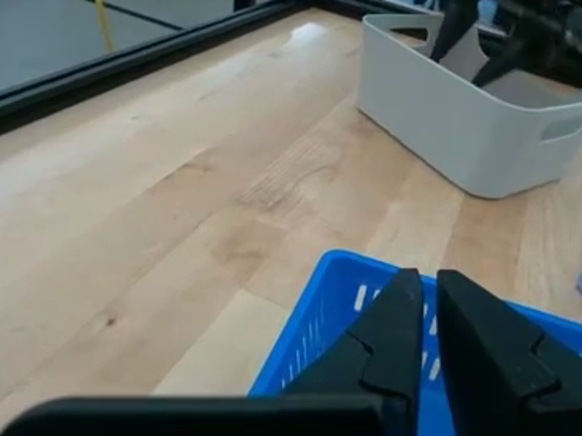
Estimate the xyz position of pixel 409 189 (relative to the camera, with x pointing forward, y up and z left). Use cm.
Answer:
(39.1, 2.2, -9.3)

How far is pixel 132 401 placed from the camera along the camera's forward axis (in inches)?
1.52

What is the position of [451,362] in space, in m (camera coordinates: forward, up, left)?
(0.089, -0.026, -0.028)

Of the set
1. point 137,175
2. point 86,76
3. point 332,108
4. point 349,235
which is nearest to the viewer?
point 349,235

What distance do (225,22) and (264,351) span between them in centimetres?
43.8

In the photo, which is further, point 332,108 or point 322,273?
point 332,108

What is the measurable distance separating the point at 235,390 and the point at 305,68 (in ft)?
1.304

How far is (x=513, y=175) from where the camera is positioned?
1.216 ft

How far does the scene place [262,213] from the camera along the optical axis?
0.348 m

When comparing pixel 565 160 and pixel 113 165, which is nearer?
pixel 113 165

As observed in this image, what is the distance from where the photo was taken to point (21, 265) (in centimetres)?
29.3

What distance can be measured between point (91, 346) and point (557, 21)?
38.4 centimetres

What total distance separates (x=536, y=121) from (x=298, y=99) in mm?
233

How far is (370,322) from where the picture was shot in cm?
7.8

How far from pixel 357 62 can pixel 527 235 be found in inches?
12.61

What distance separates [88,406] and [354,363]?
3.5 cm

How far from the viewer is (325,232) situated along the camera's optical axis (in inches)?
13.29

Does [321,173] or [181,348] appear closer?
[181,348]

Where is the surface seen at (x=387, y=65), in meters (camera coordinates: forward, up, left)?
(0.426, 0.130, -0.083)

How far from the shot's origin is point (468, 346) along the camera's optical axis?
77 millimetres

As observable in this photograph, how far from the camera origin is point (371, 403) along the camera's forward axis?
0.036 metres

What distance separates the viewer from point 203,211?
13.52 inches

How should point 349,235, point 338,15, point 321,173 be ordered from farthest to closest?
point 338,15
point 321,173
point 349,235
